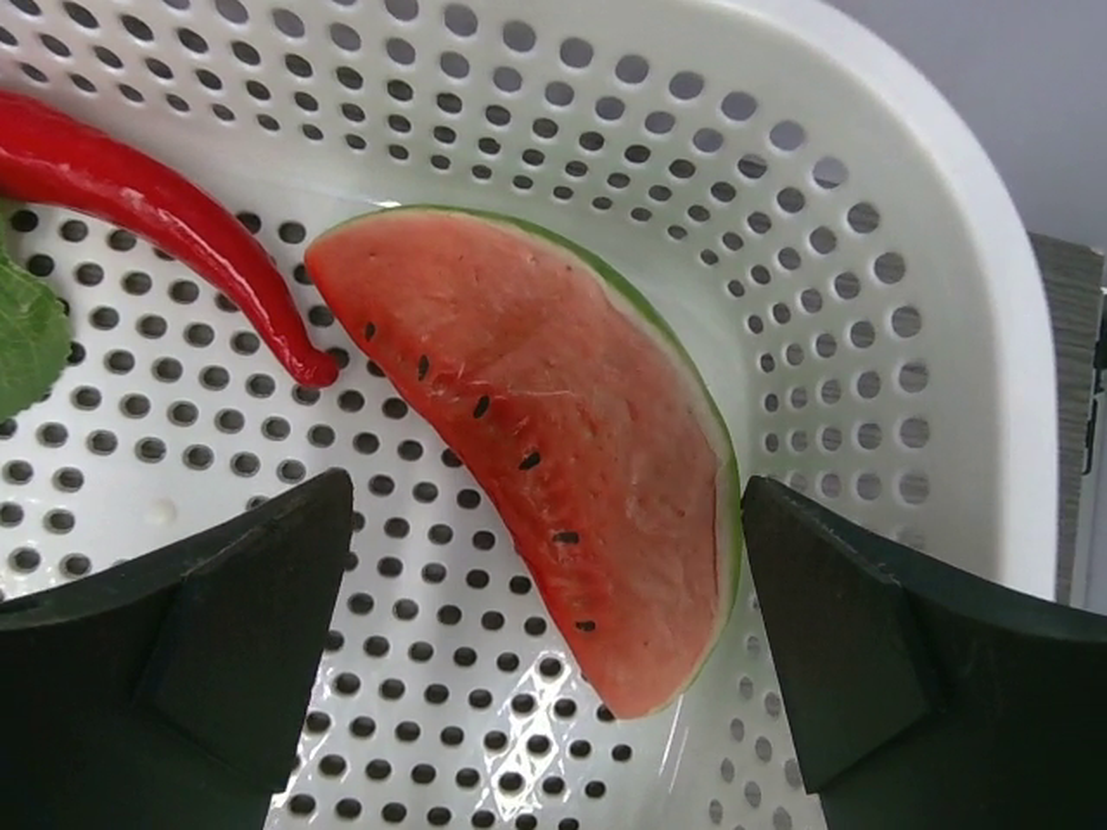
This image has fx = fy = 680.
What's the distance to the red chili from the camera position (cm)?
15.9 centimetres.
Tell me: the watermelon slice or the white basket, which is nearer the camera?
The white basket.
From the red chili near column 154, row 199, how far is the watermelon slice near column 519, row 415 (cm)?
10.0 centimetres.
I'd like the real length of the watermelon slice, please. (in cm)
12.3 centimetres.
